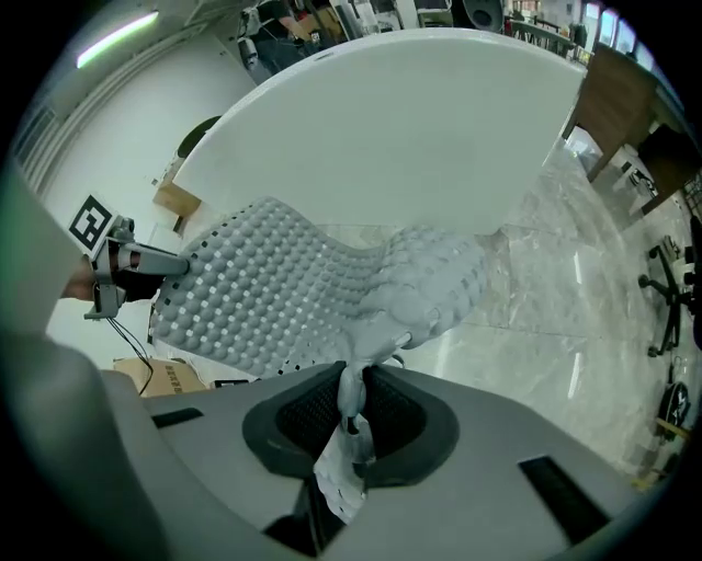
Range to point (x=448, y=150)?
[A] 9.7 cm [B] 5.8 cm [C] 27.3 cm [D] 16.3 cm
[C]
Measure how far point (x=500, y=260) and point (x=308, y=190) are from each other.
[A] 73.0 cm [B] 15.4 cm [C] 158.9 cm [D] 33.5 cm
[A]
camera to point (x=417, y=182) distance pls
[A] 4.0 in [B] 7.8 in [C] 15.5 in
[C]
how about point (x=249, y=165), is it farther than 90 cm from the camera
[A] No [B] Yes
[A]
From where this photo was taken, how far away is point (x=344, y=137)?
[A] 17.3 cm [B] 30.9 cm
[B]
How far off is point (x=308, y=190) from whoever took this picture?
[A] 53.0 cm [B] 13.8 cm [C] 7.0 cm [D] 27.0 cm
[A]
